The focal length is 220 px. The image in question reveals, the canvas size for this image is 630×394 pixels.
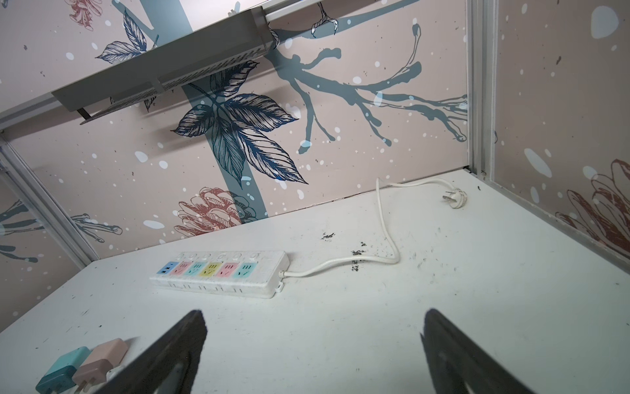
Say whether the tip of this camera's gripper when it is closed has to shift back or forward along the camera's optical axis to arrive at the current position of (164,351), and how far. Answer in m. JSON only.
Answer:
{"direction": "back", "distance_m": 0.024}

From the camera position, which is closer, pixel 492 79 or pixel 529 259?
pixel 529 259

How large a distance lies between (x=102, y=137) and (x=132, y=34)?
0.27 meters

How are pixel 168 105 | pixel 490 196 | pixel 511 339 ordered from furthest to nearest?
pixel 168 105, pixel 490 196, pixel 511 339

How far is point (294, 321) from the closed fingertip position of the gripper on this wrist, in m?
0.24

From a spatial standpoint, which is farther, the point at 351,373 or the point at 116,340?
the point at 116,340

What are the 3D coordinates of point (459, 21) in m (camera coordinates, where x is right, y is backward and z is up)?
(0.297, -0.451, 0.329)

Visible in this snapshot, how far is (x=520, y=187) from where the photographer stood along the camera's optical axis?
1.465 ft

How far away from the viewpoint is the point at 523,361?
20.1cm

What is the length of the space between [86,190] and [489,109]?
109.0cm

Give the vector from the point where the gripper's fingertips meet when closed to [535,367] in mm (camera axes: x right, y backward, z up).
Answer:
(197, -101, -94)

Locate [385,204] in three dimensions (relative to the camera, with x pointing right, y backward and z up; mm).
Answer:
(160, -495, -22)

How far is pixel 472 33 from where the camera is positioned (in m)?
0.45

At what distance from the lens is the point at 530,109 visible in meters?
0.38

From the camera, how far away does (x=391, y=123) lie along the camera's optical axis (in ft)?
1.78

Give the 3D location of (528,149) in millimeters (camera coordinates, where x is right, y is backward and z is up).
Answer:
(394, -406, 75)

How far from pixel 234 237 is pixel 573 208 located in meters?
0.65

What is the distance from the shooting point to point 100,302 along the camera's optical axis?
1.602 ft

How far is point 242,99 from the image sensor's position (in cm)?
54.8

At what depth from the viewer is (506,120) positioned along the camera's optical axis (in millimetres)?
442

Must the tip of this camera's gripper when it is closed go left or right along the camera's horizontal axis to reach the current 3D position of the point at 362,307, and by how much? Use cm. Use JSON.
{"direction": "right", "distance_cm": 6.6}

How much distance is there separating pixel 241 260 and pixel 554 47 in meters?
0.58

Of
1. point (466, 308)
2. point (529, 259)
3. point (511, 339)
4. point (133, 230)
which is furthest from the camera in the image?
point (133, 230)

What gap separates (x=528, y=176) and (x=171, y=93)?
802mm

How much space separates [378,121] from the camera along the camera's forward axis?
1.782 ft

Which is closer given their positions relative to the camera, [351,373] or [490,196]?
[351,373]

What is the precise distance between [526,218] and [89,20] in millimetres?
942
